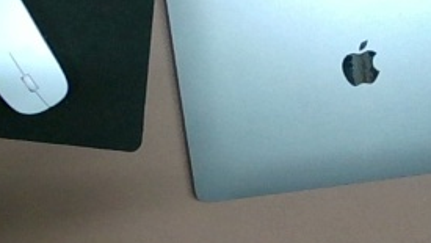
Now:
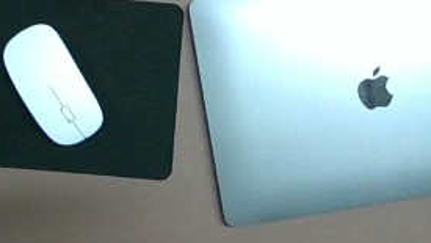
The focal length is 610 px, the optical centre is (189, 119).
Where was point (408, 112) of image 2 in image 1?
[394, 89]
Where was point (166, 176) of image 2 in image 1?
[136, 148]
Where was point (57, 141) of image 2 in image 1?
[18, 110]
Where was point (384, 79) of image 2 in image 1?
[371, 54]
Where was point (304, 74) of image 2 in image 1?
[286, 45]
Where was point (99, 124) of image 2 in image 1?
[63, 93]
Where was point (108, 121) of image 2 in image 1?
[74, 90]
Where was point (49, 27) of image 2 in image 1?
out of view
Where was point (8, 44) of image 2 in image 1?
out of view
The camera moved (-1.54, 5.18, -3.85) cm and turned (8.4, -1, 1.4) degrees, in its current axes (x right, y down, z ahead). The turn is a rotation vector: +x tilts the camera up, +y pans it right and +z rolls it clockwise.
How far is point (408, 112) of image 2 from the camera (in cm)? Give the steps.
Same point in image 1: (394, 89)
Lens distortion: small
Corrected for the turn = (394, 89) rotated by (-8.4, 1, -1.4) degrees = (407, 174)
Shift in y = 174 - 112 = 62 px
Pixels from centre = 174 - 119 = 55 px
Depth = (focal length × move down - pixels from centre × move ahead) / shift = (610 × 5.18 - 55 × (-3.85)) / 62 = (3159.8 - (-211.75)) / 62 = 3371.55 / 62 = 54.4 cm
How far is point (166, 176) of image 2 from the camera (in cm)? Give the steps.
Same point in image 1: (136, 148)
Lens distortion: small
Corrected for the turn = (136, 148) rotated by (-8.4, 1, -1.4) degrees = (148, 240)
Shift in y = 240 - 176 = 64 px
Pixels from centre = 240 - 119 = 121 px
Depth = (focal length × move down - pixels from centre × move ahead) / shift = (610 × 5.18 - 121 × (-3.85)) / 64 = (3159.8 - (-465.85)) / 64 = 3625.65 / 64 = 56.7 cm
